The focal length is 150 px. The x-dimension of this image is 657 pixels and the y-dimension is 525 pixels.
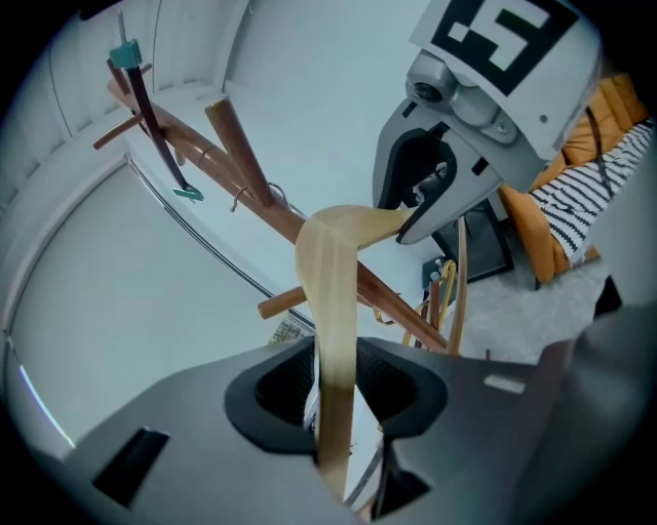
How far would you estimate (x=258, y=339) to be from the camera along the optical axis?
2.333ft

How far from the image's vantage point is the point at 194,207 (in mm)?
569

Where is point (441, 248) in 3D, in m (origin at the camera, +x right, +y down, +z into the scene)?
(0.704, -0.078, 0.847)

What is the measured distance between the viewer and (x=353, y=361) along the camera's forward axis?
9.3cm

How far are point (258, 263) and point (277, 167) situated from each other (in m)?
0.63

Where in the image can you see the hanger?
[334,337]

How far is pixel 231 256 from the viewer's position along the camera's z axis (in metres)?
0.72

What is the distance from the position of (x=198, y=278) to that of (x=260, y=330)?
418mm

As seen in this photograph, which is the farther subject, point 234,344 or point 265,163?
point 265,163

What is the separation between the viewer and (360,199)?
1.17 metres

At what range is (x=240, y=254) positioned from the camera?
2.267 ft

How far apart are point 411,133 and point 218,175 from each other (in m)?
0.18

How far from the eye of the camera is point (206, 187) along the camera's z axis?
0.61 meters

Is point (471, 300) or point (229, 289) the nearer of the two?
point (229, 289)

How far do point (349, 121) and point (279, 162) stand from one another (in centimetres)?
58.4

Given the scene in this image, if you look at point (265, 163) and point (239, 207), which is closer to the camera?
point (239, 207)

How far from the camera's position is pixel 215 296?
2.194ft

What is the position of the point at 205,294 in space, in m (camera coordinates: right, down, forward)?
(-0.620, 0.170, 0.647)
